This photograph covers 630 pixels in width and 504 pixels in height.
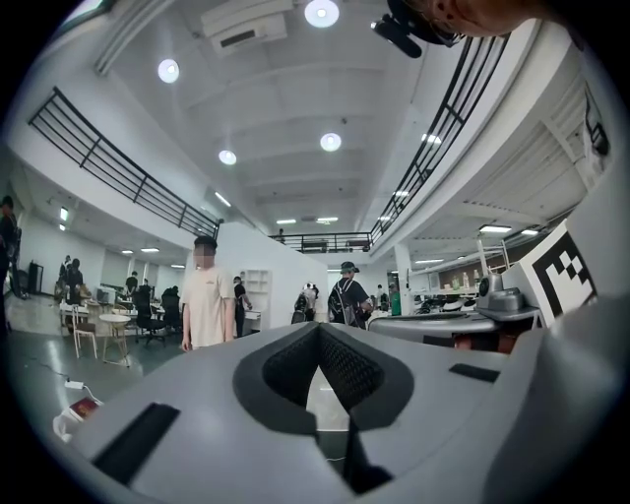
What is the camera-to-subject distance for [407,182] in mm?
3166

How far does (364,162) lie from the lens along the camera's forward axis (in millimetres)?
4891

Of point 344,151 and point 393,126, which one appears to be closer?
point 393,126

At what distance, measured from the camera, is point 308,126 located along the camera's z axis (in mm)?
3652

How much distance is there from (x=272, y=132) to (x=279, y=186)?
2.43 metres

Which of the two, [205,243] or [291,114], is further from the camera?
[291,114]

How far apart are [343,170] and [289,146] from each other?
2143 millimetres

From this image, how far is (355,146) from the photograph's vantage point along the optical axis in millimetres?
4207

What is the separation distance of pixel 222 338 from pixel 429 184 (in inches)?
126.97

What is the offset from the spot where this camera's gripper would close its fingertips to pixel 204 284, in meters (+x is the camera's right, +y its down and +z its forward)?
(-0.944, 0.241, 0.932)

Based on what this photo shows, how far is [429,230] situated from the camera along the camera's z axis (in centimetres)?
344.8

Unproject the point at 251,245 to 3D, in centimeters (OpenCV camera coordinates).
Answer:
(-201.2, -12.2, 433.0)

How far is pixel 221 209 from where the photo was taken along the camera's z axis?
16.749 ft

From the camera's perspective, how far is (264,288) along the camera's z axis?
4.02 meters

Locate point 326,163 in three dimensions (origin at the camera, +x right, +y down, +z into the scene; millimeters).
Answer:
(334, -3132, 4972)

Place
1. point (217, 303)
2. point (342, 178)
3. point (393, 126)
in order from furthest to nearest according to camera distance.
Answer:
point (342, 178), point (393, 126), point (217, 303)

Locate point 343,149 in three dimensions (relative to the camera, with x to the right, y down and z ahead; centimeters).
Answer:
(86.3, -335.9, 436.8)

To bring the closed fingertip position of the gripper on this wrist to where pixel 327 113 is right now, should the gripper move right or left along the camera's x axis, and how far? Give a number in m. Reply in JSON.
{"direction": "right", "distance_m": 0.274}

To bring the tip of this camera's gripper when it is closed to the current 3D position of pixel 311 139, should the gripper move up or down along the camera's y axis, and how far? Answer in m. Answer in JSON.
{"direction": "up", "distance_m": 3.531}

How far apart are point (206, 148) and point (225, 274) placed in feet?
16.07

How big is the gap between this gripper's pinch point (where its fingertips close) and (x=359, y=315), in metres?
1.75

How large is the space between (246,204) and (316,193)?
3165mm

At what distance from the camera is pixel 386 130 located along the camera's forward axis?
332.6cm

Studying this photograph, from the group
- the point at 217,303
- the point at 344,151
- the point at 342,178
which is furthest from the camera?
the point at 342,178

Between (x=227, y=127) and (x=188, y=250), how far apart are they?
379.6 centimetres

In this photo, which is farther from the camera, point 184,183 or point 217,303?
point 184,183

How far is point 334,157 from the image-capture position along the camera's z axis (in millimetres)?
4710
